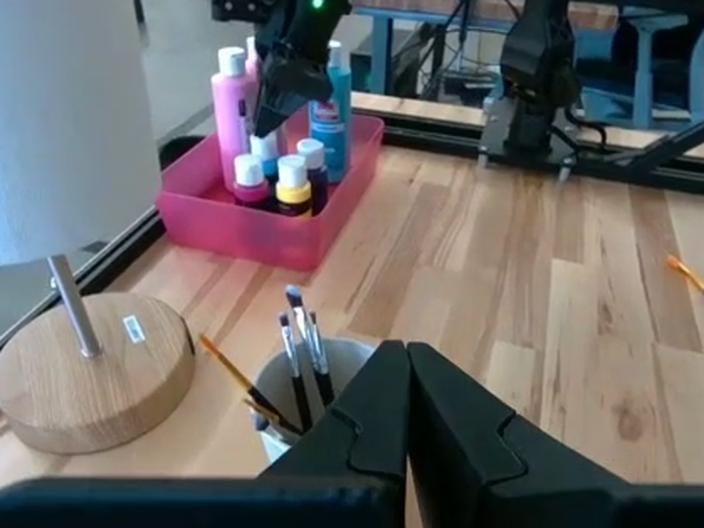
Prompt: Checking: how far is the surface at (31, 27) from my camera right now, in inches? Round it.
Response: The camera is 9 inches from the surface at (31, 27).

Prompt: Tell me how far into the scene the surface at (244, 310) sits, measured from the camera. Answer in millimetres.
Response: Looks like 502 millimetres.

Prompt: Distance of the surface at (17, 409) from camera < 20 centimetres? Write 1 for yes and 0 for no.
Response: 0

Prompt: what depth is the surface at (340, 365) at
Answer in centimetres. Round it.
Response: Estimated at 32 centimetres.

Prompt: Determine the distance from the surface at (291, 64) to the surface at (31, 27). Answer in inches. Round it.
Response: Somewhere around 9 inches.

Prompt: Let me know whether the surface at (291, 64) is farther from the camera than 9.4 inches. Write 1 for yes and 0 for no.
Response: 1

